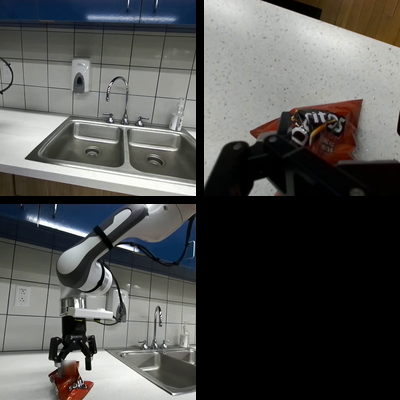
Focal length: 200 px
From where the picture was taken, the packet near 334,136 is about 20.5 cm away.
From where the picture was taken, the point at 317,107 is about 22.9 cm away.
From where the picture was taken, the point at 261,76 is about 24.0 cm away.
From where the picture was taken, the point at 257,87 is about 24.1 cm away.
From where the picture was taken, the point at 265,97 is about 24.2 cm away.
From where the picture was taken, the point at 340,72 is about 24.3 cm away.
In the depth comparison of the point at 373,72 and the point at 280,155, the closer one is the point at 280,155.
